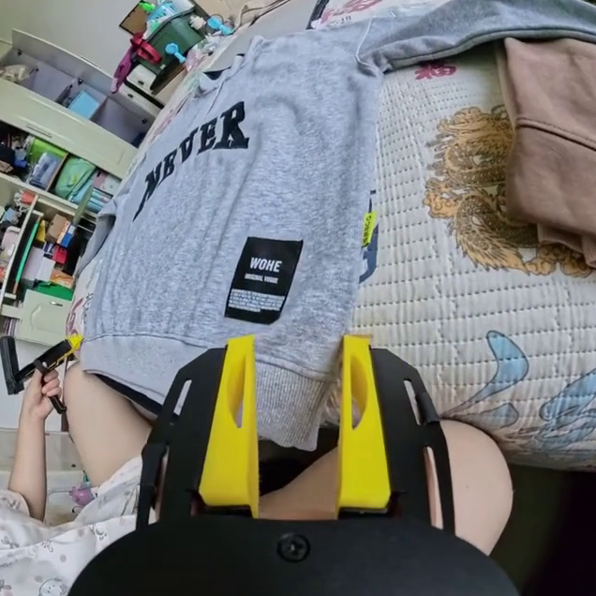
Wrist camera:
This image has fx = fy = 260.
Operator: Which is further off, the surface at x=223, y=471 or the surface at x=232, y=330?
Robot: the surface at x=232, y=330
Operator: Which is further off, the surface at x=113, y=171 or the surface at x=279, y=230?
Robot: the surface at x=113, y=171
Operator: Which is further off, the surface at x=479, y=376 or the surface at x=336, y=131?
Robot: the surface at x=336, y=131
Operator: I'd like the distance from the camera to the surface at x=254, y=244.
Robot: about 27.5 cm
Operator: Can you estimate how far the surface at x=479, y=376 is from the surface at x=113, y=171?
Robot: about 352.6 cm
